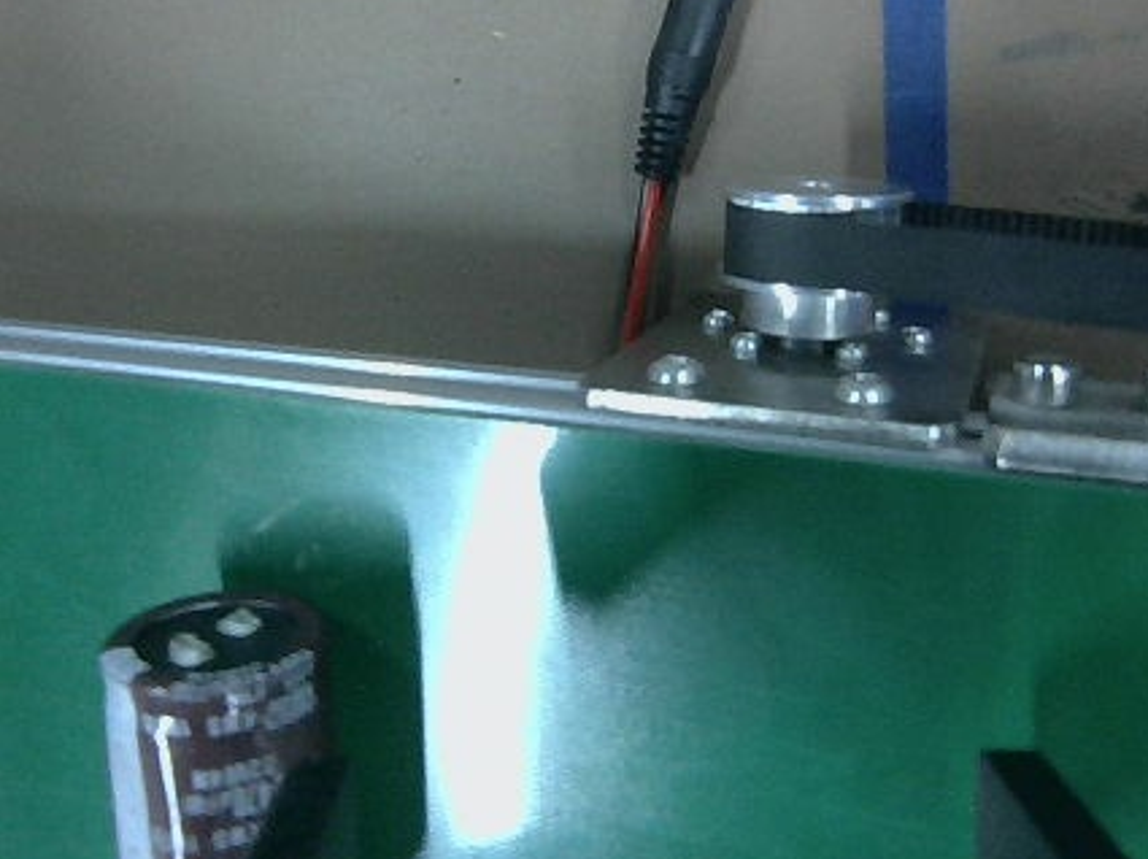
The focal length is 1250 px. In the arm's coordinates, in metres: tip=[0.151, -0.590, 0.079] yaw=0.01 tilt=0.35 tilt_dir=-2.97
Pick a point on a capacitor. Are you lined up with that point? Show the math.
Capacitor: at (214, 709)
Where the gripper would land: (679, 763)
Error right in the picture ≈ -0.058 m
Error up in the picture ≈ 0.009 m
Picture right, in the arm's axes = (cos(yaw), sin(yaw)) = (cos(0.01), sin(0.01)) = (1.000, 0.010)
Picture up, in the arm's axes = (-sin(yaw), cos(yaw)) = (-0.010, 1.000)
Move = error right × picture right + error up × picture up = -0.058 × (1.000, 0.010) + 0.009 × (-0.010, 1.000) = (-0.058, 0.008) m
Target = tip + move = (0.151, -0.590) + (-0.058, 0.008) = (0.093, -0.582) m
Distance to move = √((-0.058)² + 0.008²) = 0.059 m
Lined up (within 0.02 m)? 0.059 ≥ 0.02, so no
